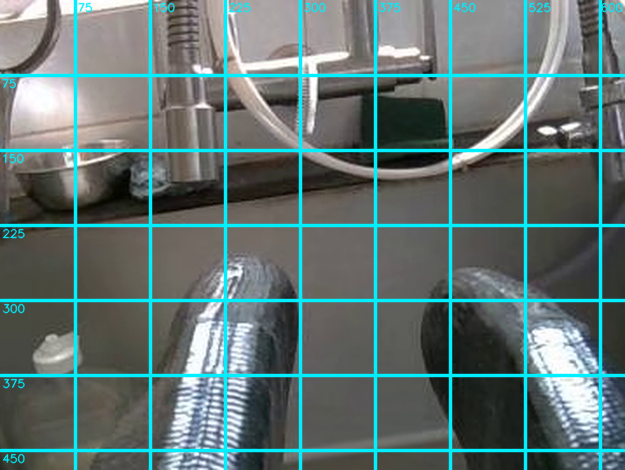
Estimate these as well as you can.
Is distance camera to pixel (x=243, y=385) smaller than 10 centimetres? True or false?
True
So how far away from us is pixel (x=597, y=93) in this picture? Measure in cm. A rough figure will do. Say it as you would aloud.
Thirty-six centimetres
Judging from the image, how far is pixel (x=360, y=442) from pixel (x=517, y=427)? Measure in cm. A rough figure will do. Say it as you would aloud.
Fifty centimetres
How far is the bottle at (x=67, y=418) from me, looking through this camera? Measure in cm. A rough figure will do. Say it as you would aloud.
Forty-five centimetres
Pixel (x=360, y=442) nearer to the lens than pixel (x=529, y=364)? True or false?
False
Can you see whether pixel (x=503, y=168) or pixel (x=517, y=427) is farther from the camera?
Pixel (x=503, y=168)
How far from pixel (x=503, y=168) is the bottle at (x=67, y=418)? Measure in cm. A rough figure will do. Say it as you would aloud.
Thirty-three centimetres
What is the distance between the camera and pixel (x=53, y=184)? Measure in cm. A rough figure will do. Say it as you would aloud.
Forty-seven centimetres
